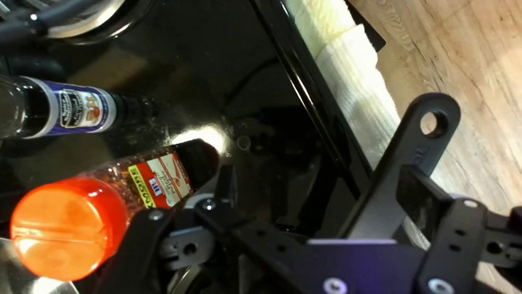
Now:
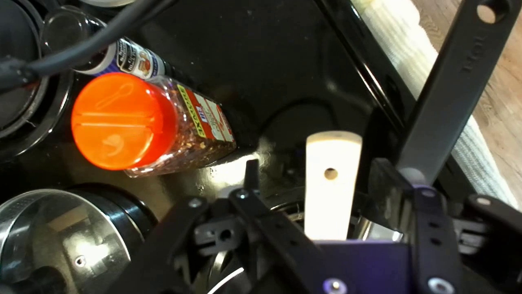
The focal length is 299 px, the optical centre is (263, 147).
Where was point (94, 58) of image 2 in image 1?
[33, 128]
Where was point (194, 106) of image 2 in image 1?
[146, 182]
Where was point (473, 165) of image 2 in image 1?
hidden
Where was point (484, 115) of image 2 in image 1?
hidden
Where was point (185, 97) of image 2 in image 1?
[137, 179]
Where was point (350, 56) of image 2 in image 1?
[307, 109]
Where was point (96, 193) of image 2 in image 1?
hidden
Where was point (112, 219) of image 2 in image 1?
hidden
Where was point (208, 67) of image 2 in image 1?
[163, 108]
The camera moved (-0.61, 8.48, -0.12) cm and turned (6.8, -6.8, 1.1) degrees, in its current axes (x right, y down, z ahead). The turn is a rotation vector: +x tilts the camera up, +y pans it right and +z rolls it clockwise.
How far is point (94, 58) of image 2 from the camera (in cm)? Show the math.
Same point in image 1: (33, 128)
Lens distortion: small
Corrected for the turn = (33, 128) rotated by (-6.8, 6.8, -1.1) degrees = (85, 167)
Shift in y = 167 - 58 = 109 px
Pixels from centre = 167 - 147 = 20 px
Depth = (focal length × move down - pixels from centre × move ahead) / shift = (299 × 8.48 - 20 × (-0.12)) / 109 = (2535.52 - (-2.4)) / 109 = 2537.92 / 109 = 23.3 cm
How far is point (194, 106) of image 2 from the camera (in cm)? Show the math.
Same point in image 1: (146, 182)
Lens distortion: small
Corrected for the turn = (146, 182) rotated by (-6.8, 6.8, -1.1) degrees = (184, 219)
Shift in y = 219 - 106 = 113 px
Pixels from centre = 219 - 147 = 72 px
Depth = (focal length × move down - pixels from centre × move ahead) / shift = (299 × 8.48 - 72 × (-0.12)) / 113 = (2535.52 - (-8.64)) / 113 = 2544.16 / 113 = 22.5 cm
